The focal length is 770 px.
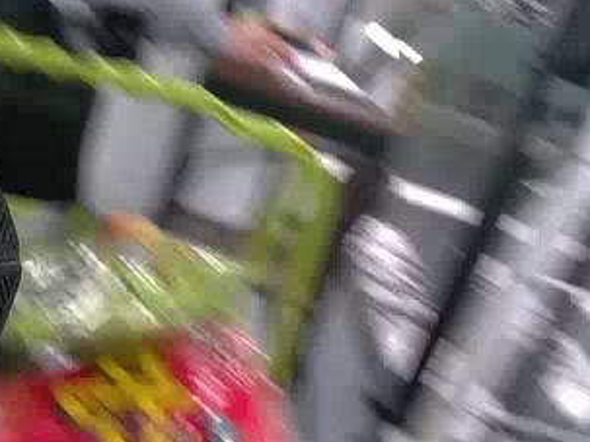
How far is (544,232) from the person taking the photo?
346mm

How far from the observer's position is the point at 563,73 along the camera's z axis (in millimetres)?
1786

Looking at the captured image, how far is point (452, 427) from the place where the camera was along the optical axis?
37.3 cm

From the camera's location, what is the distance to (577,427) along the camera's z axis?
275.6 centimetres

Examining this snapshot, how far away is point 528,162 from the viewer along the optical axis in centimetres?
193.0

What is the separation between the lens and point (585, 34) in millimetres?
1748

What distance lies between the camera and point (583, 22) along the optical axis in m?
1.749

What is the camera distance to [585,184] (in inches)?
13.46
